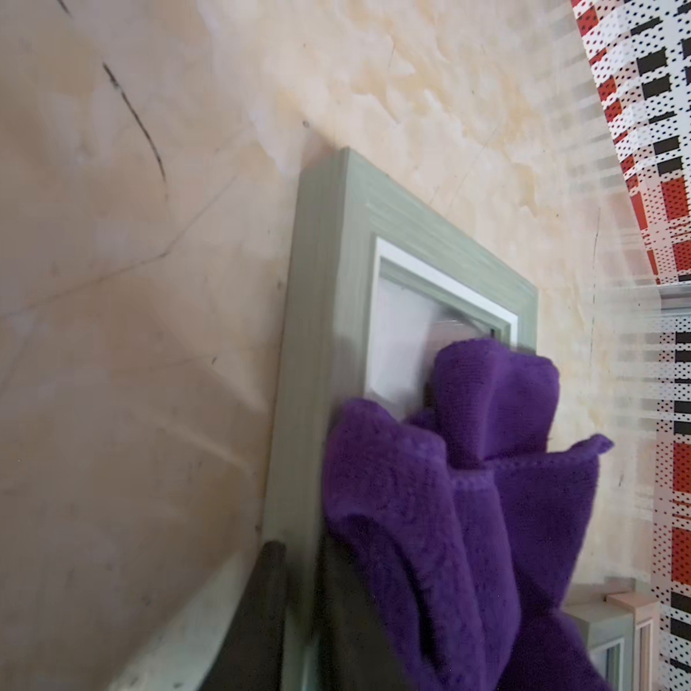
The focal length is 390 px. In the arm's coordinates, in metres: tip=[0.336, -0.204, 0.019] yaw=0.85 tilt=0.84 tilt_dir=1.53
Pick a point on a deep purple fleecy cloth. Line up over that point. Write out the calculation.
Deep purple fleecy cloth: at (416, 469)
Spot straight below the gripper: (299, 560)
Offset right in the image ~ 0.013 m
Offset up in the image ~ 0.023 m
Image right, in the arm's axes = (cos(yaw), sin(yaw)) = (cos(0.85), sin(0.85)) = (0.660, 0.751)
Image up, in the arm's axes = (-sin(yaw), cos(yaw)) = (-0.751, 0.660)
Move = offset right * image right + offset up * image up = 0.013 * (0.660, 0.751) + 0.023 * (-0.751, 0.660) = (-0.009, 0.025) m
New position = tip + move = (0.336, -0.204) + (-0.009, 0.025) = (0.327, -0.179) m
Length of the move = sqrt((-0.009)**2 + 0.025**2) = 0.027 m
Lined up to begin with (within 0.02 m)? 0.027 >= 0.02, so no
